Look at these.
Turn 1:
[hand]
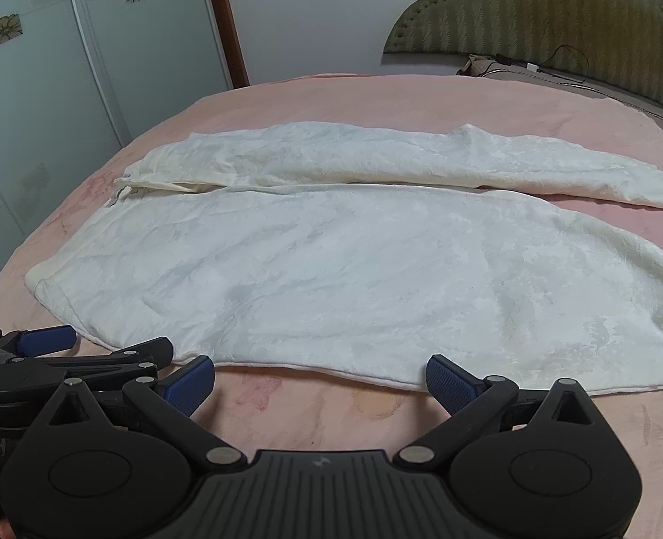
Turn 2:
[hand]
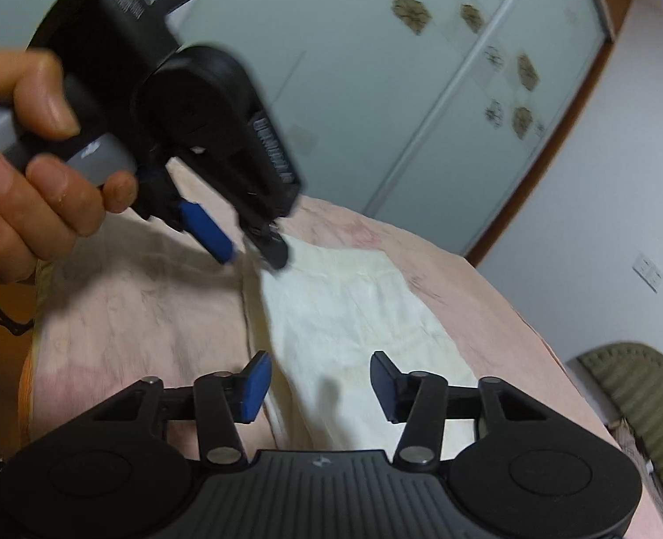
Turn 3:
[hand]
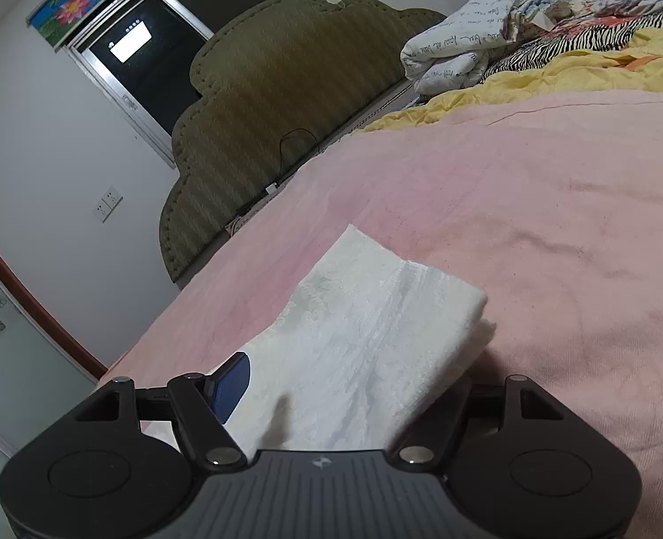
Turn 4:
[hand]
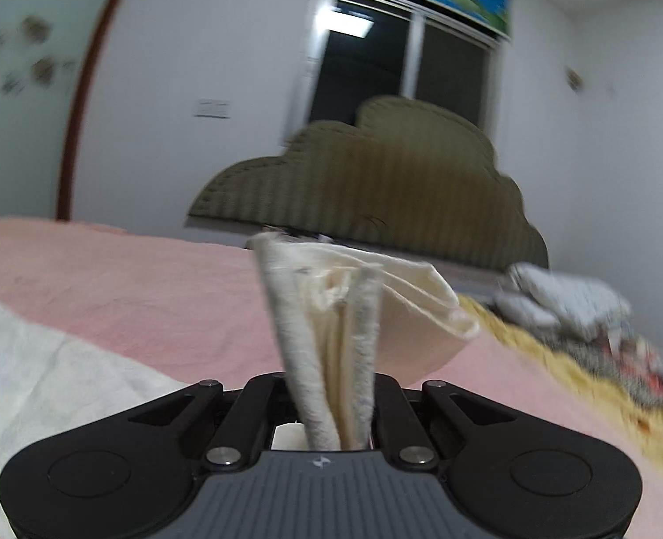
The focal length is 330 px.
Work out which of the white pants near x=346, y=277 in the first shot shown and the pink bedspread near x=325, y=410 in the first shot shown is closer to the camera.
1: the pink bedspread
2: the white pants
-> 1
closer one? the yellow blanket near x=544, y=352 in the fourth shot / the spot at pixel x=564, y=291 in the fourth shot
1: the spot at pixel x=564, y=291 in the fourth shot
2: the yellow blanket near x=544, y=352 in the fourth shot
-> 2
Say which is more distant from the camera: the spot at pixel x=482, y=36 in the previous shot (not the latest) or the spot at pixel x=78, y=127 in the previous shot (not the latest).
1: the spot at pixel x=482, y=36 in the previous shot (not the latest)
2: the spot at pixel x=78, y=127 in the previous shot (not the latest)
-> 2
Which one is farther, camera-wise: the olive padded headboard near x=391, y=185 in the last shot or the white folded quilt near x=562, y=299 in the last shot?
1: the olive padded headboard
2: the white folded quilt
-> 1
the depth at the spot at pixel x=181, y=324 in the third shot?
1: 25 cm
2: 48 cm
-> 2
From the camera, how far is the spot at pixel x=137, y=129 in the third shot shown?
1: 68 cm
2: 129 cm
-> 2
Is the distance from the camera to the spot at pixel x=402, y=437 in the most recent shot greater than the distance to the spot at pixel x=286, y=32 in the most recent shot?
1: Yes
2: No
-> 2
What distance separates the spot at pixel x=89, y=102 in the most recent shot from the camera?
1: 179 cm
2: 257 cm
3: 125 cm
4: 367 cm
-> 3
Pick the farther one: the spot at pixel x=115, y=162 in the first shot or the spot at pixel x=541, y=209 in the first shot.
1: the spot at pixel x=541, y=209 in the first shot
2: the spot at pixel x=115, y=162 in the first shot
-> 2
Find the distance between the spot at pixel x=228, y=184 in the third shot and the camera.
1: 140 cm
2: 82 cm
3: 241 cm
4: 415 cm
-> 1
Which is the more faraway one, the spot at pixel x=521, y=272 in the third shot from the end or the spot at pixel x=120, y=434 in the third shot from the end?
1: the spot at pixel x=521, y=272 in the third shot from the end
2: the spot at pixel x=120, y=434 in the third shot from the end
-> 1
